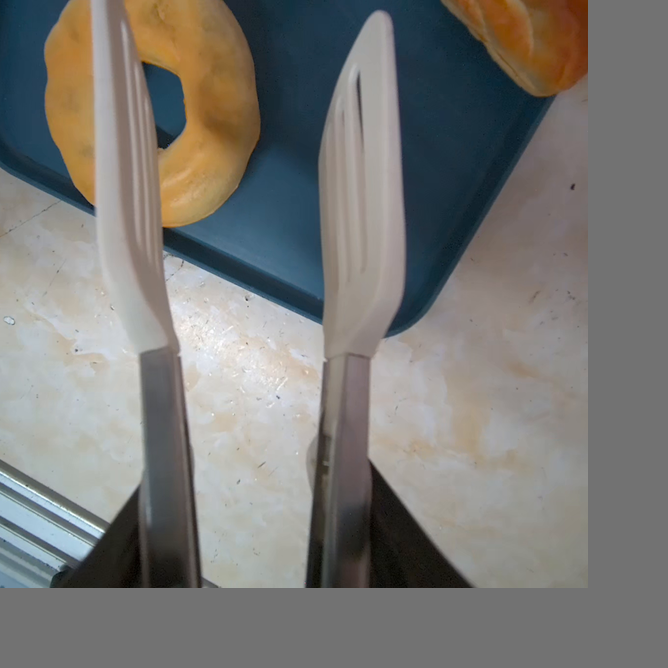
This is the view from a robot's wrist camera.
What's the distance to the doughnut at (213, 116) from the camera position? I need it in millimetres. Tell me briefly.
Around 147 millimetres.
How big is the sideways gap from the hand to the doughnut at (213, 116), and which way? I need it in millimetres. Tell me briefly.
Estimate: 17 millimetres to the left.
